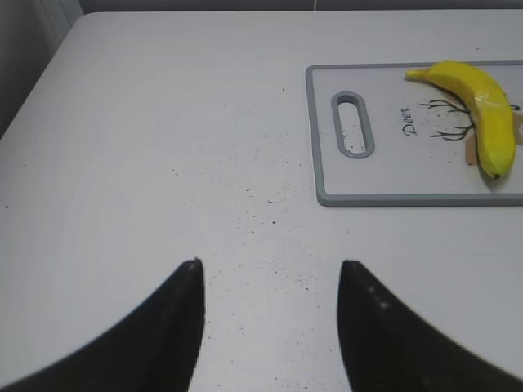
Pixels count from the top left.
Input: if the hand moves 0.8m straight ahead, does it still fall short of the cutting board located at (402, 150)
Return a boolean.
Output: false
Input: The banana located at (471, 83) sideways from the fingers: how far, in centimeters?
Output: 23.2cm right
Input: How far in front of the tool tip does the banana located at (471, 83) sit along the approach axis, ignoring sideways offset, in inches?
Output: roughly 14.7in
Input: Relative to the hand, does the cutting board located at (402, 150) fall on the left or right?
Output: right
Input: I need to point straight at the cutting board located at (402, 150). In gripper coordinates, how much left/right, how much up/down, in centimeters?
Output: 14.8cm right, 4.8cm down
